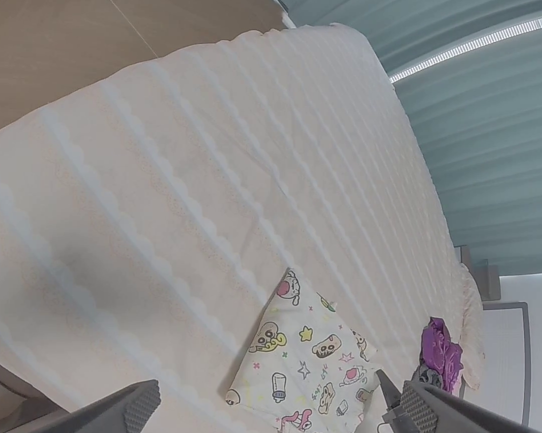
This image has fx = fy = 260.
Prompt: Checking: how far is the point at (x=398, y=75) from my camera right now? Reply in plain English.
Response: The camera is separated from the point at (x=398, y=75) by 51.9 in.

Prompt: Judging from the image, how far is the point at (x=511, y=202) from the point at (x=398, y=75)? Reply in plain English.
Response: The real-world distance between the point at (x=511, y=202) and the point at (x=398, y=75) is approximately 44.0 in.

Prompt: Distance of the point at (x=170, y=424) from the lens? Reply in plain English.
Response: Seen from the camera, the point at (x=170, y=424) lies at a depth of 8.1 in.

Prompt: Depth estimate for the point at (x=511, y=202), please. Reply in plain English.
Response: The distance between the lens and the point at (x=511, y=202) is 53.4 in.

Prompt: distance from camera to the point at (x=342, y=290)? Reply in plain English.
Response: The range from the camera to the point at (x=342, y=290) is 18.2 in.

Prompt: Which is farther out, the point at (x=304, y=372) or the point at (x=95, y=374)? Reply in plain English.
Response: Seen from the camera, of the point at (x=304, y=372) and the point at (x=95, y=374) the further one is the point at (x=304, y=372).

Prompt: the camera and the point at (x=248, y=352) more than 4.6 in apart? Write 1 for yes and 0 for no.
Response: 1

